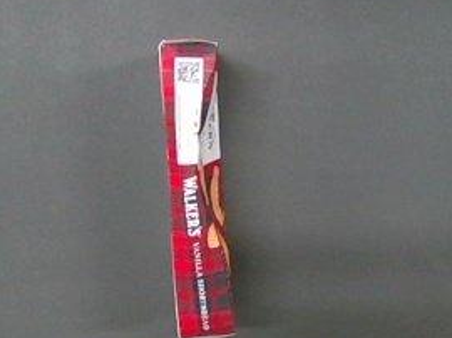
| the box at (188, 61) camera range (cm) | 43.9 |
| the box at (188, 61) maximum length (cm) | 21.1 |
